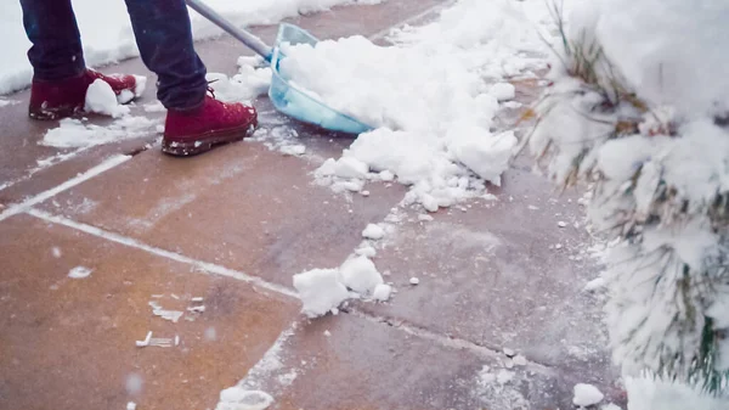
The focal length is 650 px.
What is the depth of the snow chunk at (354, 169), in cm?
223.0
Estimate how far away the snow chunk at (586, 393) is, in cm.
135.6
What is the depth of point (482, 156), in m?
2.193
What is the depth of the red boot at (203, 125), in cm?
238.5
